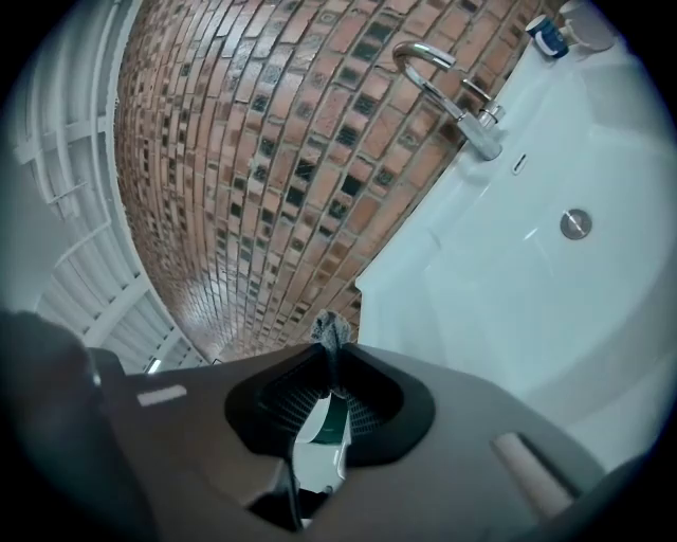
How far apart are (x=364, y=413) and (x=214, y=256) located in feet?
2.567

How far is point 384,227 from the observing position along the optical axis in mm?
410

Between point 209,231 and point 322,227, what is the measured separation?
1.525ft

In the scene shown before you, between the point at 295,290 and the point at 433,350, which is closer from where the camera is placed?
the point at 433,350

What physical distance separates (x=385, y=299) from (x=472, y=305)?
0.219m

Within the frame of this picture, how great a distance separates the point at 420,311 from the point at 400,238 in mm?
196

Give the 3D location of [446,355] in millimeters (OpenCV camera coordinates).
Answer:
(181, 144, 210)

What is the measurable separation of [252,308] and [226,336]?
2.538 feet

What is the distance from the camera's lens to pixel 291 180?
0.377 m

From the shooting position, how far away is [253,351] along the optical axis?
127.1cm

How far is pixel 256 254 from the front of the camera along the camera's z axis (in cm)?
55.3

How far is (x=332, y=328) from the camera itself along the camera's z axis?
103 mm

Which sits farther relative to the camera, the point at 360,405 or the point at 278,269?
the point at 278,269

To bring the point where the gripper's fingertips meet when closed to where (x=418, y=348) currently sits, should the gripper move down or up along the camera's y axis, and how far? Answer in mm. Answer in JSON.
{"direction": "down", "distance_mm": 96}

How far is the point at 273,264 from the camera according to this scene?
0.565 meters

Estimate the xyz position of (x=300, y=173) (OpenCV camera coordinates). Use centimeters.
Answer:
(-8.7, -23.4, 36.2)

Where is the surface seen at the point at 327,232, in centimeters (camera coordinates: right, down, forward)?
(-2.4, -9.8, 45.0)

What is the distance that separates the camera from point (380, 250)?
0.454 m

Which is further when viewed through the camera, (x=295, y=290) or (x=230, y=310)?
(x=230, y=310)

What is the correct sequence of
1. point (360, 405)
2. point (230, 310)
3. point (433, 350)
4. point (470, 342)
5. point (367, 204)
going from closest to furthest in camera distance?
1. point (360, 405)
2. point (470, 342)
3. point (433, 350)
4. point (367, 204)
5. point (230, 310)

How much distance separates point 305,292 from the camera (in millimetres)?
627

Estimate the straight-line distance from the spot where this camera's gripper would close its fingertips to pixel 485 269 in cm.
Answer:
28.9

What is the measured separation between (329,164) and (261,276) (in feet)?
1.609

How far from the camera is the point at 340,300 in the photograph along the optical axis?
2.011ft

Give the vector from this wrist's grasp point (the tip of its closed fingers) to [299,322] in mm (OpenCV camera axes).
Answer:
(-174, 229, 665)

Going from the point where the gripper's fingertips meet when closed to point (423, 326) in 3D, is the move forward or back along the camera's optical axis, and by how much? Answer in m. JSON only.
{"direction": "forward", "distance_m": 0.162}

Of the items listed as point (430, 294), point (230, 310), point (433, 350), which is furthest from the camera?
point (230, 310)
